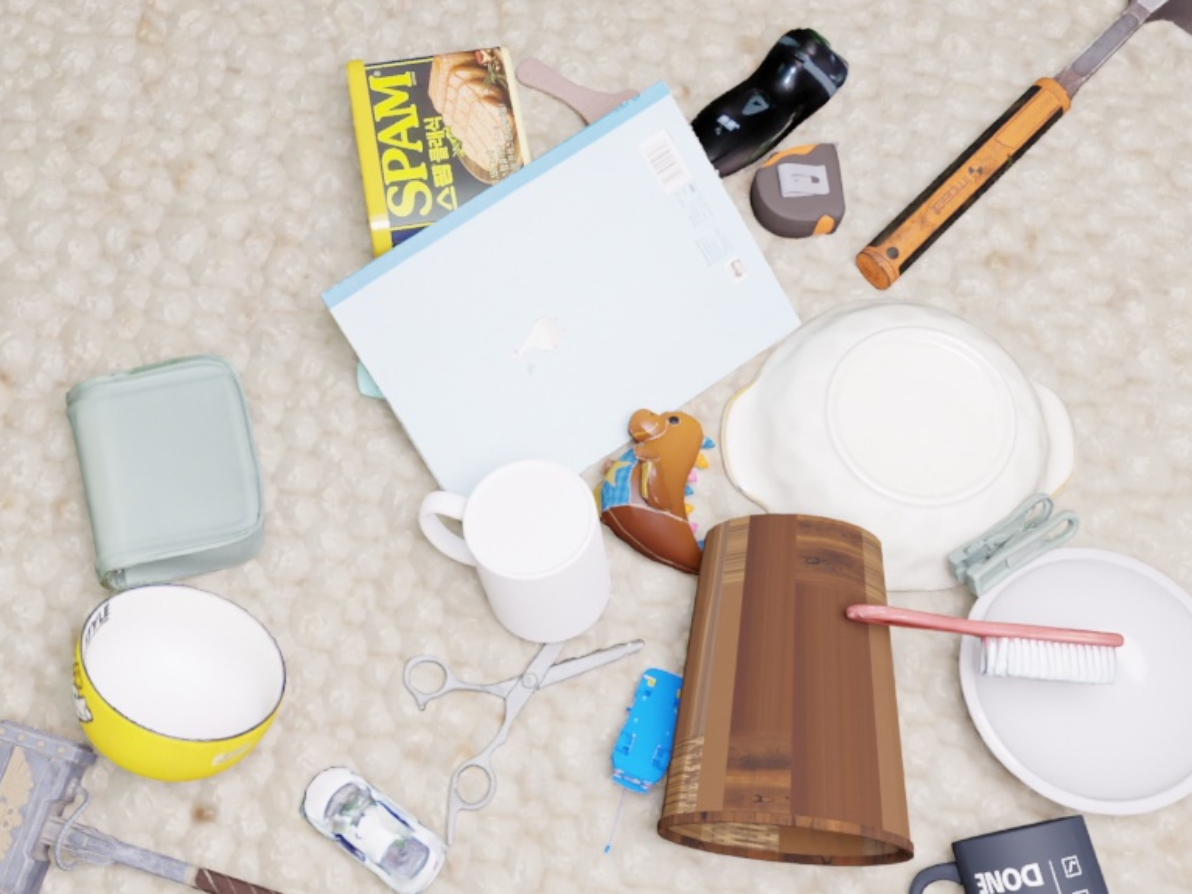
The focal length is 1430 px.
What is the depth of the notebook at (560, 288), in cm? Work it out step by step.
Edges: (396, 418), (736, 205)
Real span across the view ≈ 24.6 cm
Span in the image = √((736 − 396)² + (418 − 205)²) = 401 px
Depth = focal length × real span ÷ span in the image = 1430 × 24.6 ÷ 401 = 87.7 cm
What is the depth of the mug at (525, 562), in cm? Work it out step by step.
Edges: (420, 527), (602, 527)
Real span across the view ≈ 10.5 cm
Span in the image = 602 − 420 = 182 px
Depth = focal length × real span ÷ span in the image = 1430 × 10.5 ÷ 182 = 82.5 cm
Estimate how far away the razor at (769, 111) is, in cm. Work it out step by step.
Edges: (708, 158), (830, 46)
Real span across the view ≈ 10.7 cm
Span in the image = √((830 − 708)² + (158 − 46)²) = 166 px
Depth = focal length × real span ÷ span in the image = 1430 × 10.7 ÷ 166 = 92.2 cm
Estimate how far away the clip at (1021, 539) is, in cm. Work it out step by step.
Edges: (960, 583), (1067, 510)
Real span across the view ≈ 7.4 cm
Span in the image = √((1067 − 960)² + (583 − 510)²) = 130 px
Depth = focal length × real span ÷ span in the image = 1430 × 7.4 ÷ 130 = 81.4 cm
